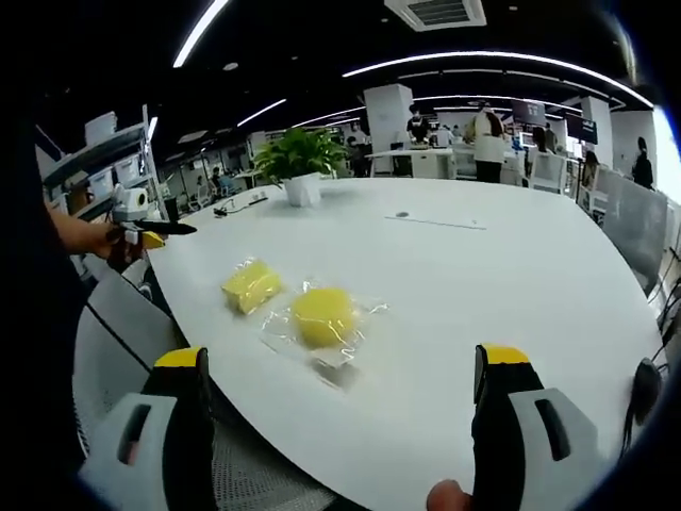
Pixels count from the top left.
Would you mind estimating how wide the round yellow silicone block at (x=322, y=313) is?
=> 2.7 inches
camera to the potted plant at (x=294, y=160) distance pls
=> 30.4 inches
